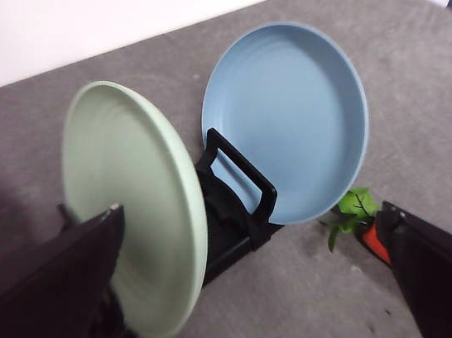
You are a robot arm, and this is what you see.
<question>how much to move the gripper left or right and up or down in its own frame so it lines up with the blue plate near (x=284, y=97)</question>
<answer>right by 1.3 in; down by 0.9 in</answer>
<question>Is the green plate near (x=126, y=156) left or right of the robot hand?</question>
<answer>left</answer>
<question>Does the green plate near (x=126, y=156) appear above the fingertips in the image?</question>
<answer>yes</answer>
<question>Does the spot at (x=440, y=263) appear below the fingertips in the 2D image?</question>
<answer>yes</answer>
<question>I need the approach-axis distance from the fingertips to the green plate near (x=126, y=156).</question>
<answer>~6.3 in</answer>
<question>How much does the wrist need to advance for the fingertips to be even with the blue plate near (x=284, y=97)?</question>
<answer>~10.6 in</answer>
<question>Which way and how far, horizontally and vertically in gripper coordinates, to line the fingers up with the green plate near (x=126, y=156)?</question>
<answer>left by 4.0 in; down by 1.8 in</answer>
